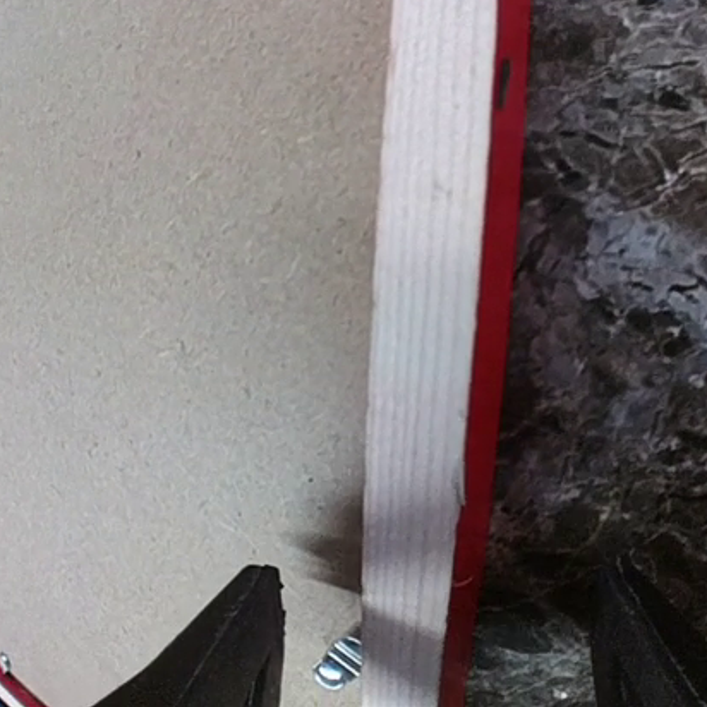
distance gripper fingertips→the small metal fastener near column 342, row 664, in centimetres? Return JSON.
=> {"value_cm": 4.3}
